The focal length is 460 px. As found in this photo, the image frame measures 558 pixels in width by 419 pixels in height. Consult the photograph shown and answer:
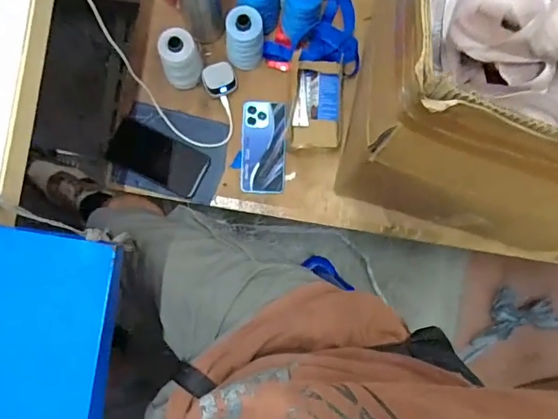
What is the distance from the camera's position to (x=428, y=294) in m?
1.371

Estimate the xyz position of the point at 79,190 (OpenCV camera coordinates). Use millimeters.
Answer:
(-442, -41, 996)

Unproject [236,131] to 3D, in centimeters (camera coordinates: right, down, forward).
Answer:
(-7.8, -14.2, 83.4)

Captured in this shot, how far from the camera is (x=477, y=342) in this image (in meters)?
1.249

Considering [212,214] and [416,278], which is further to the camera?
[416,278]

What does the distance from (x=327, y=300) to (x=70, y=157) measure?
844 millimetres

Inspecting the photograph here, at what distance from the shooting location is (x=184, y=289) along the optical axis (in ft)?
1.769

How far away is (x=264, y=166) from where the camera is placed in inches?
32.61

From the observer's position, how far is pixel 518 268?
1.285m

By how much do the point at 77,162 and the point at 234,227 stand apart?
1.382 ft

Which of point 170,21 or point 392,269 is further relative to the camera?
point 392,269

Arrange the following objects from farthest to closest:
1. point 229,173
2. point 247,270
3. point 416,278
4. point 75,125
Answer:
1. point 416,278
2. point 75,125
3. point 229,173
4. point 247,270

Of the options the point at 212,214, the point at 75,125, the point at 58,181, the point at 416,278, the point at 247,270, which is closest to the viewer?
the point at 247,270

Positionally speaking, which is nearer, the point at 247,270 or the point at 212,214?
the point at 247,270

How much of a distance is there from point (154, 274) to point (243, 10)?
0.443m

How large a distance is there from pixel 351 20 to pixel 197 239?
0.472 metres

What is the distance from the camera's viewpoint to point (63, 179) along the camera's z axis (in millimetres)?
1007

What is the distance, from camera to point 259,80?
835 mm

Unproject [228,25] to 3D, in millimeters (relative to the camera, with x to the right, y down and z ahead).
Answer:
(-82, -297, 750)

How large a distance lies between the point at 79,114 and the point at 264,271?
80.0cm

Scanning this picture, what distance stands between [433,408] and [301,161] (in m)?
0.630

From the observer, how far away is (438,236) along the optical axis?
871mm

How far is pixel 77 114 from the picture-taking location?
3.636 ft
